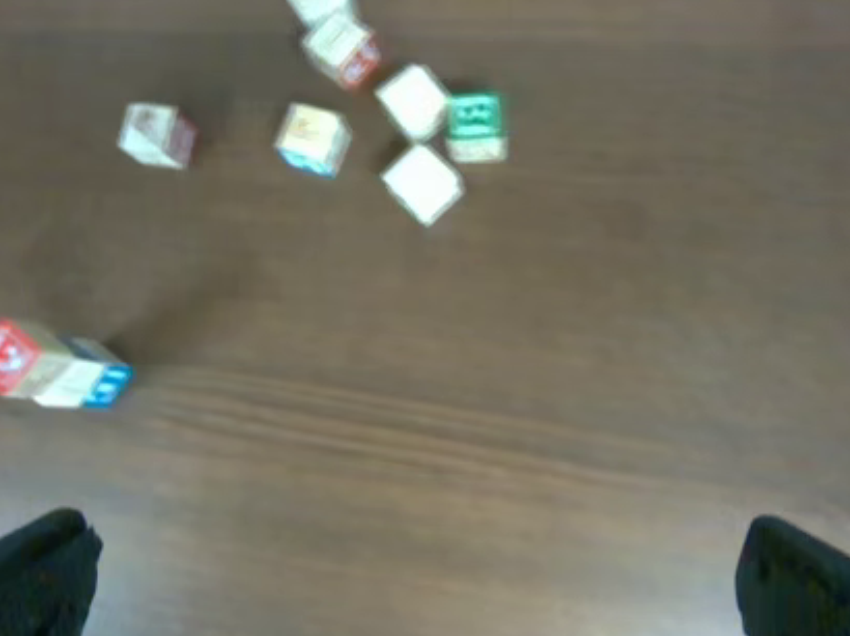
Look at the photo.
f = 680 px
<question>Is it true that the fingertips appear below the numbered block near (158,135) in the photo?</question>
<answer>yes</answer>
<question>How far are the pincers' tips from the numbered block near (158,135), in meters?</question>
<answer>0.393 m</answer>
